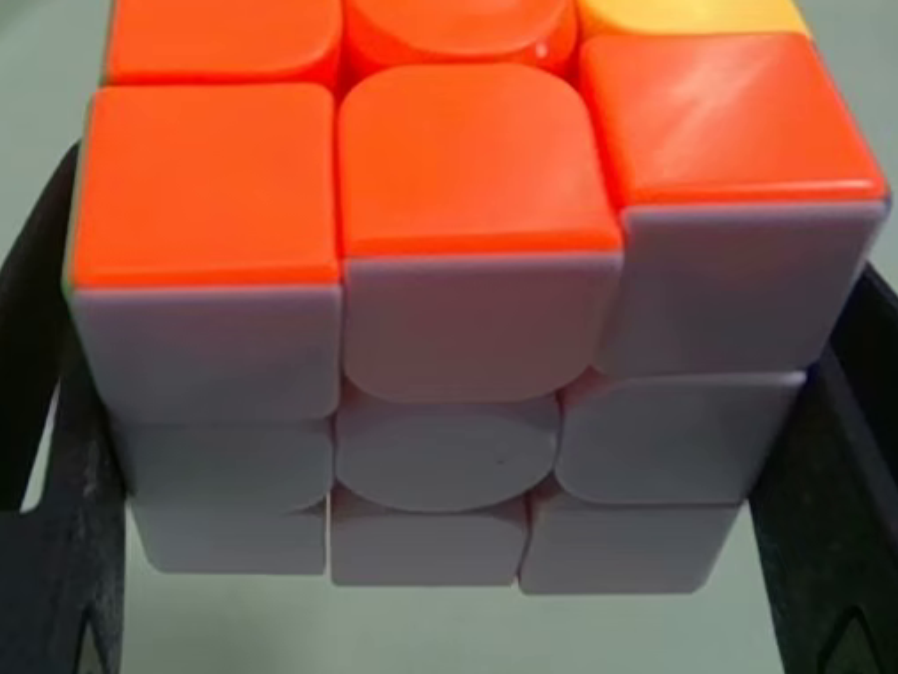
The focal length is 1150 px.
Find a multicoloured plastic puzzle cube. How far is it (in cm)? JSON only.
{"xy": [485, 197], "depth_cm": 7.8}
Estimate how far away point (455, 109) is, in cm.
8.4
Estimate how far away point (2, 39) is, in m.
0.300
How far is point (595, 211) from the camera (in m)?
0.078
